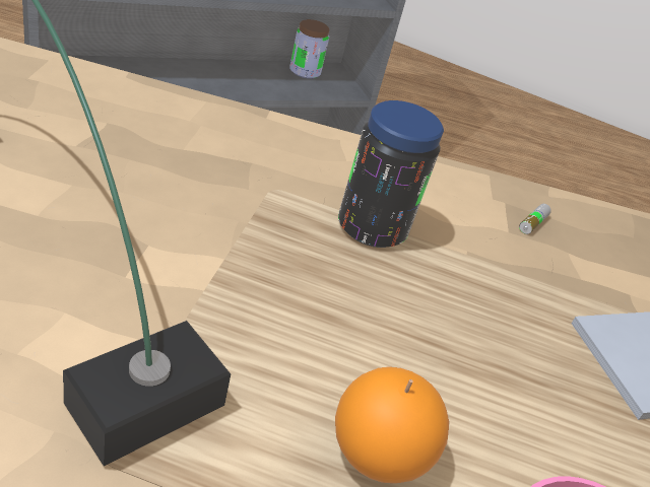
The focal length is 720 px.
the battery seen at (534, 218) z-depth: 28.8 inches
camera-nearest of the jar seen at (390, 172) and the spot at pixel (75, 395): The spot at pixel (75, 395)
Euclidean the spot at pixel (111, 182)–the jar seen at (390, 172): 9.9 inches
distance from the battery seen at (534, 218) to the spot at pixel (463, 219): 2.9 inches
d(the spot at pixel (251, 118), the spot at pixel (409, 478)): 18.4 inches
